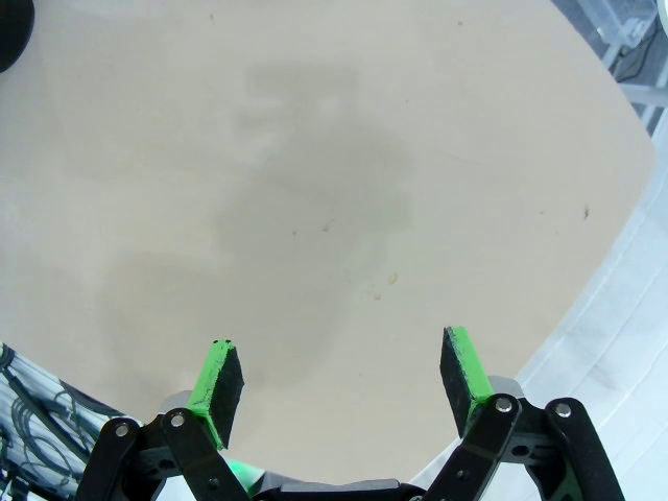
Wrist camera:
**Distance from camera to the point at (548, 313): does it exceed 18 centimetres? Answer yes or no.**
yes

**Could you tell me how far apart the point at (432, 321) and the point at (253, 194) really are? Reply in plain English.**
Looks like 20.9 centimetres.

**distance from camera to the point at (323, 460)? Reply in plain English.**
41.8 centimetres or so.

